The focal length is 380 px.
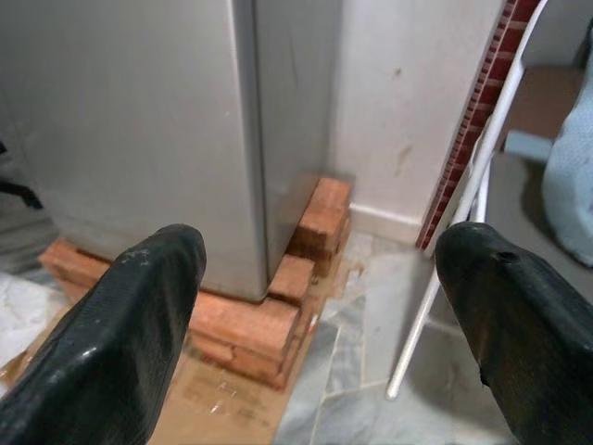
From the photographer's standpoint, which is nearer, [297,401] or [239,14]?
[239,14]

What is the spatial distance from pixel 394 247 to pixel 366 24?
1.901ft

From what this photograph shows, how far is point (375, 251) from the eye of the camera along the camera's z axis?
105.5 centimetres

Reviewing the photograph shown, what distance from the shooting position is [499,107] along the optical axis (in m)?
0.626

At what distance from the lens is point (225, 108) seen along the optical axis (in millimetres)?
442

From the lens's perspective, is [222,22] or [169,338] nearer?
[169,338]

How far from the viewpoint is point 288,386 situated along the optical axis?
0.808m

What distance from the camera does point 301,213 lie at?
34.03 inches

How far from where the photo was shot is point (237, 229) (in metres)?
0.586

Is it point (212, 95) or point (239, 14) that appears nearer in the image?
point (239, 14)

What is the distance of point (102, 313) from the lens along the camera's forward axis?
60 mm

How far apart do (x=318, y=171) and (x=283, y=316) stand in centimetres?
37.0

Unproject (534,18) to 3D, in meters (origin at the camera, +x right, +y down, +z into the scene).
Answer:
(0.375, -0.327, 0.589)

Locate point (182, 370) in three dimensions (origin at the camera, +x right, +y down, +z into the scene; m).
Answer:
(-0.252, 0.321, 0.822)

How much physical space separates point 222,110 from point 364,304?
0.653 m

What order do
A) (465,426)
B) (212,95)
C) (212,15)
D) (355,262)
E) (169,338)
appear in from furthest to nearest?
(355,262) → (465,426) → (212,95) → (212,15) → (169,338)

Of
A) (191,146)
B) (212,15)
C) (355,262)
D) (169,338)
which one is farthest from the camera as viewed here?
(355,262)

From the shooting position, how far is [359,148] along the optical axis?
947 mm

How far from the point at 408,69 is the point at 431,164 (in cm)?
23.5

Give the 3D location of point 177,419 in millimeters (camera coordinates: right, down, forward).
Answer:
(-243, 395, 757)

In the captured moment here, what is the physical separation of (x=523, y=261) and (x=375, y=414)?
81.0 centimetres

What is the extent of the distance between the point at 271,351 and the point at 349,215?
0.505m

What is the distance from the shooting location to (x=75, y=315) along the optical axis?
61 millimetres
